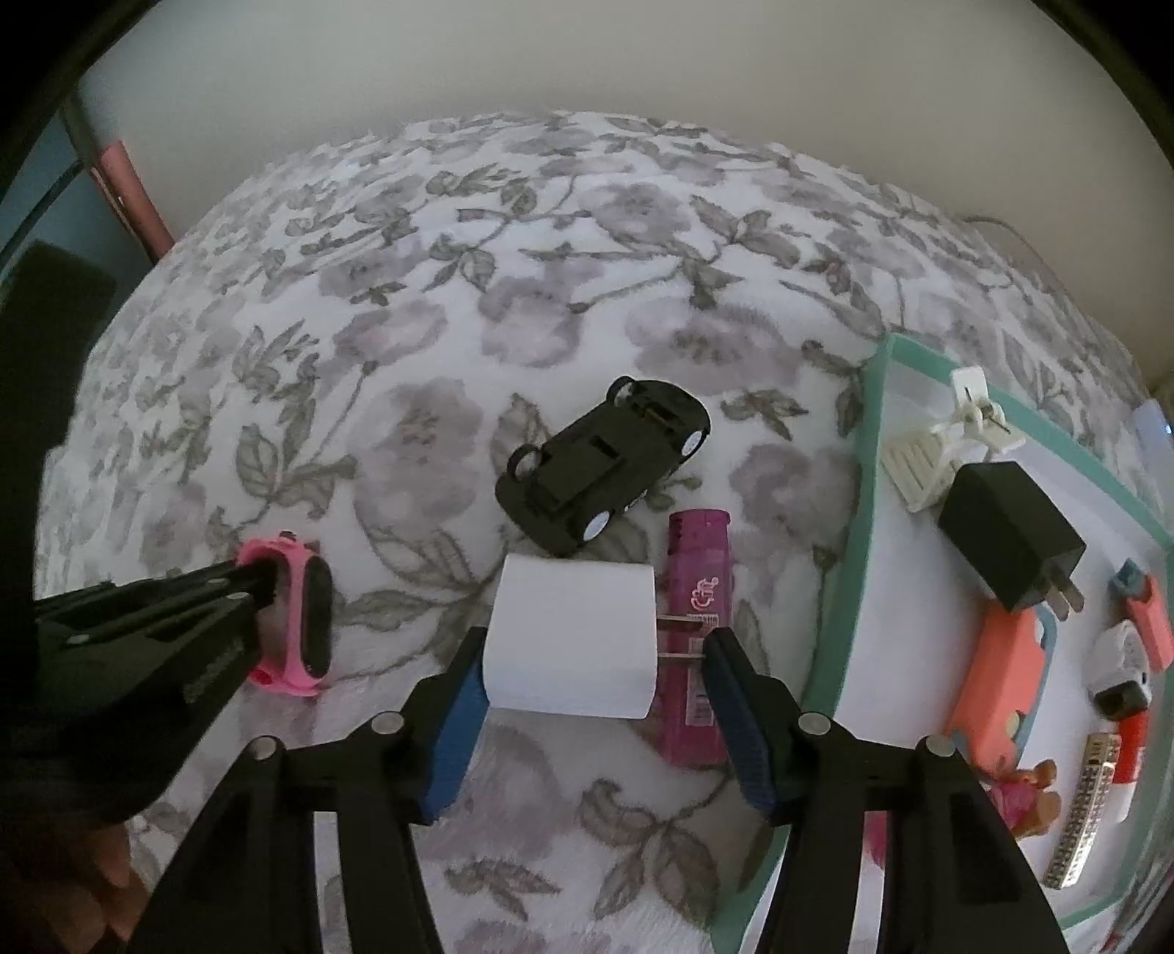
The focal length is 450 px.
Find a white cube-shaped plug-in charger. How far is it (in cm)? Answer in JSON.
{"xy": [572, 627], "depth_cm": 10.9}
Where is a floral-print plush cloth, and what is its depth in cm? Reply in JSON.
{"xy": [340, 356], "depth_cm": 19.8}
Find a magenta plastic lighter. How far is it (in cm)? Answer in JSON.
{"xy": [698, 538], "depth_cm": 14.2}
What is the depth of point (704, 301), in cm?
19.2
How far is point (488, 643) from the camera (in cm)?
10.5
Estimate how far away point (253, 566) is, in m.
0.133
